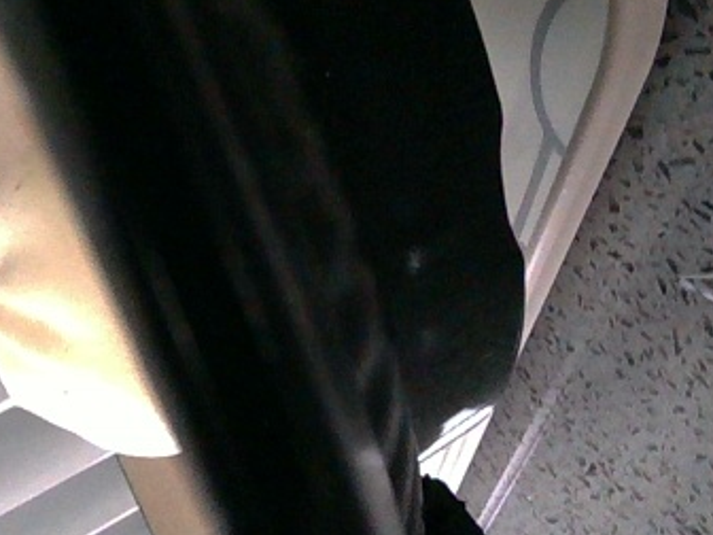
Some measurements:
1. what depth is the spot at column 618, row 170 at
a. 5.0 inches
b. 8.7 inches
a
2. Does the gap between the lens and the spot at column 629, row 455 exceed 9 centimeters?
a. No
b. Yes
b
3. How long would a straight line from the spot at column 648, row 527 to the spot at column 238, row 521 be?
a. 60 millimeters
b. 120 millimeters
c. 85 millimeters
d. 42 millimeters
b
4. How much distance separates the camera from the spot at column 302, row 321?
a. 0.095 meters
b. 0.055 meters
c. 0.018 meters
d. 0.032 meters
b
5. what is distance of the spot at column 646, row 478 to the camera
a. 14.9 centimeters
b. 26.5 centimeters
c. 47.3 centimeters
a
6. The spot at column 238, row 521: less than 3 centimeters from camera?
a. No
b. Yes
a
